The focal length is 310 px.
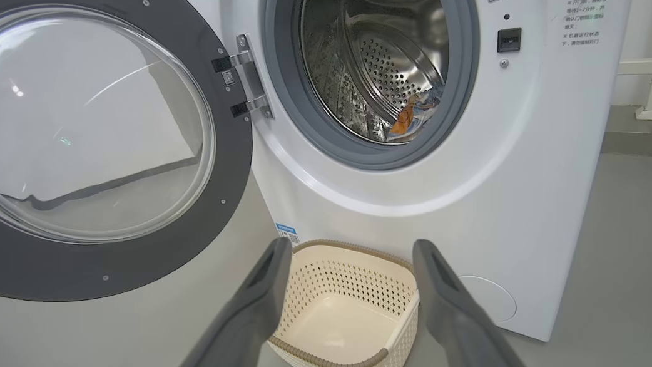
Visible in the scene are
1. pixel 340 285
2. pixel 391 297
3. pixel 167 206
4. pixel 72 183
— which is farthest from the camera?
pixel 340 285

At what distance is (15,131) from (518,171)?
549 millimetres

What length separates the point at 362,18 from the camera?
0.666 m

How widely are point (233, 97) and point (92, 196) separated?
23.6 centimetres

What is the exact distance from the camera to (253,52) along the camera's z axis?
0.497 meters

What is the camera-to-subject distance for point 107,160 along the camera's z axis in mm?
400

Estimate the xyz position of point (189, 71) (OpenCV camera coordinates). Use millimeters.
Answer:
(-187, -154, 437)

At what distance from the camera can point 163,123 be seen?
17.06 inches

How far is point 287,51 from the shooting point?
19.59 inches

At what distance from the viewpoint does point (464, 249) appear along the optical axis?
430 millimetres

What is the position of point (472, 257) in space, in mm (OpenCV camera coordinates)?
(210, 107, 428)

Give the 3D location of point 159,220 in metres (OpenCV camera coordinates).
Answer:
(-0.240, 0.055, 0.454)

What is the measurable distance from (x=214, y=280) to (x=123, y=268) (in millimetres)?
370

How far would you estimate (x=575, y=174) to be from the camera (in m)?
0.298

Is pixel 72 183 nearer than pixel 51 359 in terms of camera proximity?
Yes

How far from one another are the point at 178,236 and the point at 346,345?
1.104ft

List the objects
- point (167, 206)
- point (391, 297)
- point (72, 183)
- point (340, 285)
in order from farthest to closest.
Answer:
point (340, 285)
point (391, 297)
point (167, 206)
point (72, 183)

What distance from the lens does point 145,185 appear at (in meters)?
0.435

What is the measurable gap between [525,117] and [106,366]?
2.766 feet

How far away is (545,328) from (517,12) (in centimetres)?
41.5

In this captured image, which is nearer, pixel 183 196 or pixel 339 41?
pixel 183 196

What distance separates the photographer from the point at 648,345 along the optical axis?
396 mm

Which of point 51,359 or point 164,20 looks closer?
point 164,20
